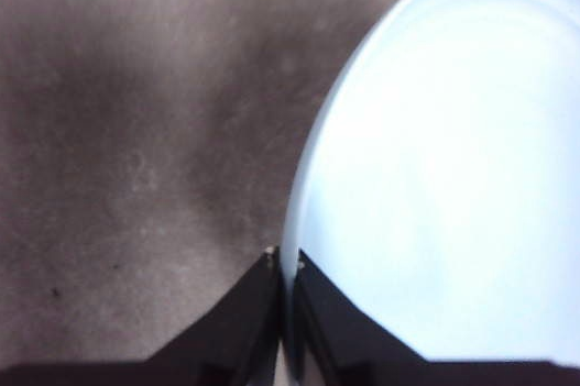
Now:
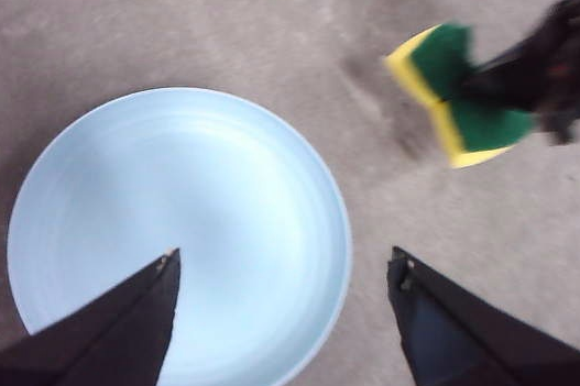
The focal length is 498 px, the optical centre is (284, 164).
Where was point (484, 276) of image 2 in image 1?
out of view
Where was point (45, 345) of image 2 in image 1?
on the gripper
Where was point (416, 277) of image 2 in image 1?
on the gripper
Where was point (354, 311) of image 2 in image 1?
hidden
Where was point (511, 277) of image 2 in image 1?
out of view
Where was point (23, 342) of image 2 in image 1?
on the gripper
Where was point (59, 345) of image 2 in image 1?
on the gripper
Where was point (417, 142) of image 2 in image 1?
out of view
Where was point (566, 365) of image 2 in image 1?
on the gripper
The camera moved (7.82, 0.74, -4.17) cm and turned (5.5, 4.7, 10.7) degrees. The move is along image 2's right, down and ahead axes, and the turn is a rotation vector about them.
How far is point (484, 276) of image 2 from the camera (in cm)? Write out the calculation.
In image 1: out of view, so can't triangulate
Estimated depth ≈ 38.0 cm
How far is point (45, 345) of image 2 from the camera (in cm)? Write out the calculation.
In image 1: it moves with the camera, so can't triangulate
Estimated depth ≈ 8.4 cm
